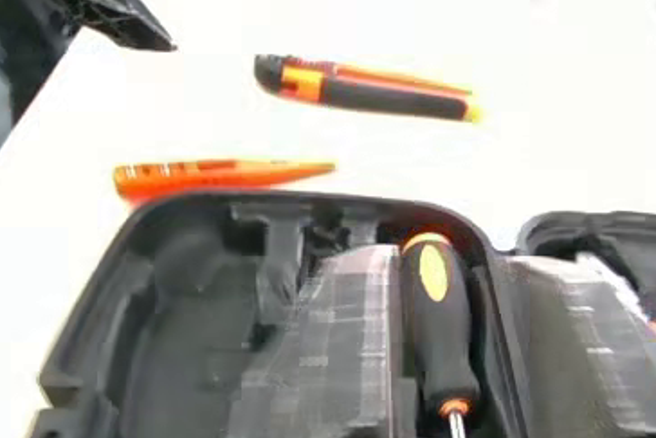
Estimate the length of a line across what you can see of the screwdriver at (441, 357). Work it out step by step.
Actual span ≈ 1.8 cm
Endpoints: (414, 361), (468, 354)
Span in the image = √((468 − 414)² + (361 − 354)²) = 54 px
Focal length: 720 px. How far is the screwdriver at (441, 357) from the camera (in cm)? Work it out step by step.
Depth = focal length × actual span / span in the image = 720 × 1.8 / 54 = 24.0 cm
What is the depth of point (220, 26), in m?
0.48
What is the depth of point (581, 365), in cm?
7.7
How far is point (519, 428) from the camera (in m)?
0.21
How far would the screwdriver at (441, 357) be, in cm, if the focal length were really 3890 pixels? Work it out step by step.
Depth = focal length × actual span / span in the image = 3890 × 1.8 / 54 = 129.7 cm
